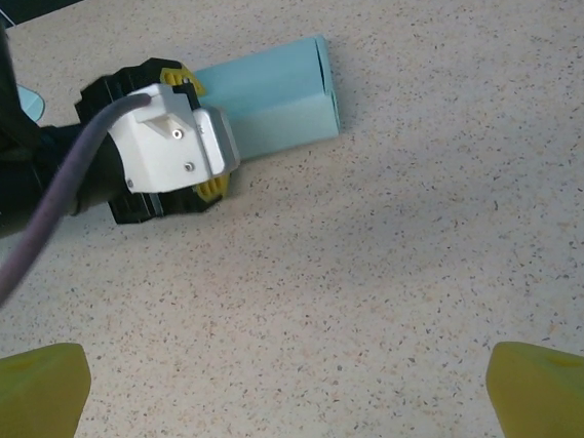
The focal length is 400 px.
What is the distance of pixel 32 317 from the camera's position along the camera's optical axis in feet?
1.21

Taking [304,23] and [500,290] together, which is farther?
[304,23]

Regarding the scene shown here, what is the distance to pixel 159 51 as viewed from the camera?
48.0 centimetres

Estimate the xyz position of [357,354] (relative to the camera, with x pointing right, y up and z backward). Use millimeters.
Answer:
(47, -97, -289)

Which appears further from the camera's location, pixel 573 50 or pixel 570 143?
pixel 573 50

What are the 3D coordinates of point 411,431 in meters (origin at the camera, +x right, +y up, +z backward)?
(0.077, -0.137, -0.262)

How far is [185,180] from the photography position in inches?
9.64

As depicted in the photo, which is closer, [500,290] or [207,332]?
[500,290]

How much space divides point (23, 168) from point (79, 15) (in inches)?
17.78

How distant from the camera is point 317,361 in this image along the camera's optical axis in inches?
11.55

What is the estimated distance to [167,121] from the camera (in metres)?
0.23

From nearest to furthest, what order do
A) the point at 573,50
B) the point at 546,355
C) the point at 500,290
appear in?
1. the point at 546,355
2. the point at 500,290
3. the point at 573,50

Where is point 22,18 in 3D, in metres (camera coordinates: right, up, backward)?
(-0.406, 0.301, -0.583)

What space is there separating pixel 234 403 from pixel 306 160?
0.687 ft

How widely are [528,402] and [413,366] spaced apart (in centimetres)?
20.9

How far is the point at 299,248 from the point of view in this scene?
0.33 metres

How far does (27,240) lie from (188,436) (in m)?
0.21

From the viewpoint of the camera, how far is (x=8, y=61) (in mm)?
191

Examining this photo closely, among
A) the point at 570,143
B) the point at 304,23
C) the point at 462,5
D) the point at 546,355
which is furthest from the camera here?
the point at 304,23

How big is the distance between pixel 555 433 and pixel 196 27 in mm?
518

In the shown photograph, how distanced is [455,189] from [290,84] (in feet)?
0.53

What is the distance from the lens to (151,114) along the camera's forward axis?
0.22m

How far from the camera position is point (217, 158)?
0.773ft
